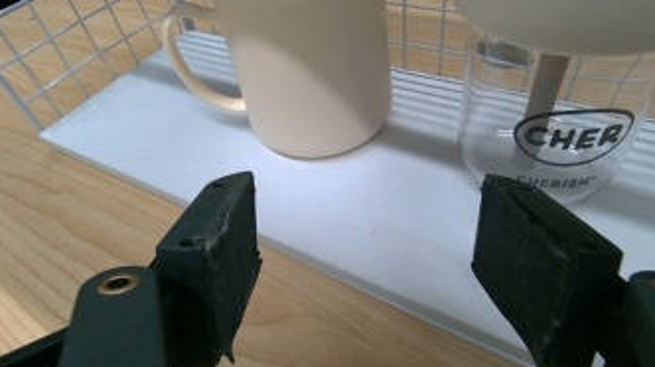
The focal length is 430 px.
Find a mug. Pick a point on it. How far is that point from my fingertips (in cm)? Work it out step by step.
Where the fingertips would meet: pixel (366, 216), depth ~ 11.2 cm
Mug: pixel (304, 48), depth ~ 18.9 cm
Forward = object depth - fingertip depth = 18.9 - 11.2 = 7.7 cm
Right of the fingertips ~ -2.1 cm
Down from the fingertips ~ -6.9 cm
Total distance = sqrt(forward**2 + right**2 + down**2) = sqrt(7.7**2 + (-2.1)**2 + (-6.9)**2) = 10.6 cm
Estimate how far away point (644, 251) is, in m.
0.18
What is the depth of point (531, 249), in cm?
8.2
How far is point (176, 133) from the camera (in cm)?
27.4
